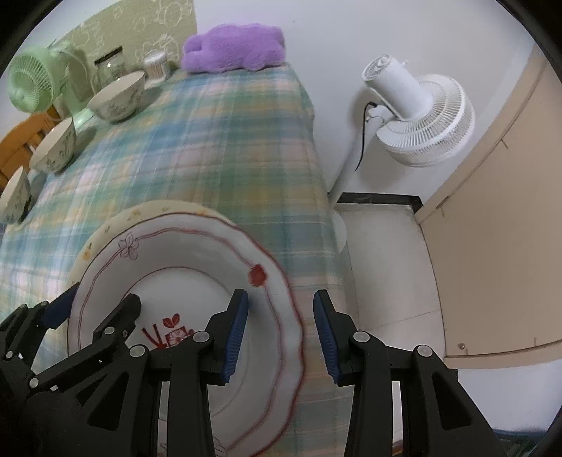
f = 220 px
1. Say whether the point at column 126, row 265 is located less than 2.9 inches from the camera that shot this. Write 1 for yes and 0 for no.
0
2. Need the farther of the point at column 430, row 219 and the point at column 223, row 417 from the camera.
point at column 430, row 219
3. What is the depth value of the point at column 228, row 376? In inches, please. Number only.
2.5
